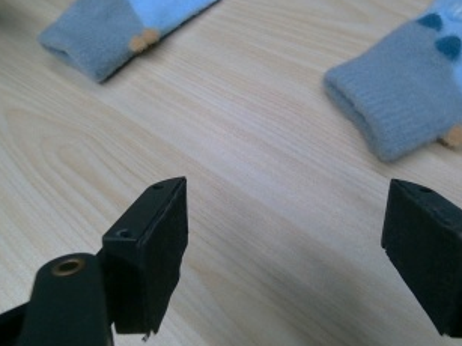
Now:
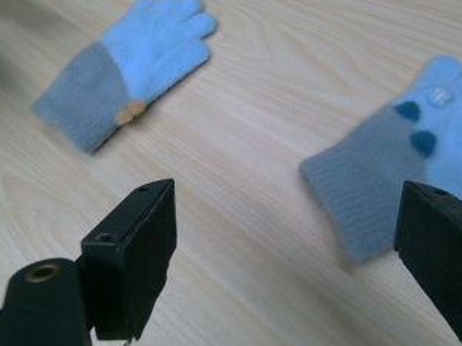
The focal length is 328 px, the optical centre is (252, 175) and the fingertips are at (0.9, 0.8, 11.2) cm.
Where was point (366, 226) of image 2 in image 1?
[400, 119]
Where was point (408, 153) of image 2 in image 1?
[434, 58]
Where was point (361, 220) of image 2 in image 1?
[395, 113]
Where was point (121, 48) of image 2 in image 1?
out of view
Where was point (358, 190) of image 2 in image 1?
[388, 88]
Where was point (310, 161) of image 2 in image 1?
[336, 68]
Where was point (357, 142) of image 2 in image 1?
[382, 52]
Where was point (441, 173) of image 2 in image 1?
out of view
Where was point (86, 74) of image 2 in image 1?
[97, 7]
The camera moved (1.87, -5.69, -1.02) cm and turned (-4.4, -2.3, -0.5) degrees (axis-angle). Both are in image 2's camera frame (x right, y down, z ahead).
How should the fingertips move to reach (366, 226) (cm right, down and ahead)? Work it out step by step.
In image 1: (400, 119)
Lens distortion: small
With the camera's turn undone = (400, 119) rotated by (4.4, 2.3, 0.5) degrees = (419, 93)
Shift in y = 93 − 226 = -133 px
Pixels from centre = 93 − 175 = -82 px
Depth = (focal length × move down − pixels from centre × move ahead) / shift = (328 × (-5.69) − (-82) × (-1.02)) / (-133) = (-1866.32 − 83.64) / (-133) = -1949.96 / (-133) = 14.7 cm
Right of the camera = (x − centre x) × depth / focal length = (366 − 252) × 14.7 / 328 = 5.1 cm
Down from the camera = (y − centre y) × depth / focal length = (226 − 175) × 14.7 / 328 = 2.3 cm
Offset = (right, down, depth) − fingertips = (5.1, 2.3, 14.7) − (0.9, 0.8, 11.2) = (4.2, 1.5, 3.5) cm
Between the fingers? no
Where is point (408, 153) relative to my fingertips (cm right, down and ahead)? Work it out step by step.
In image 1: (434, 58)
Lens distortion: small
With the camera's turn undone = (434, 58) rotated by (4.4, 2.3, 0.5) degrees = (459, 27)
Shift in y = 27 − 153 = -126 px
Pixels from centre = 27 − 175 = -148 px
Depth = (focal length × move down − pixels from centre × move ahead) / shift = (328 × (-5.69) − (-148) × (-1.02)) / (-126) = (-1866.32 − 150.96) / (-126) = -2017.28 / (-126) = 16.0 cm
Right of the camera = (x − centre x) × depth / focal length = (408 − 252) × 16.0 / 328 = 7.6 cm
Down from the camera = (y − centre y) × depth / focal length = (153 − 175) × 16.0 / 328 = -1.1 cm
Offset = (right, down, depth) − fingertips = (7.6, -1.1, 16.0) − (0.9, 0.8, 11.2) = (6.7, -1.9, 4.8) cm
Between the fingers? no
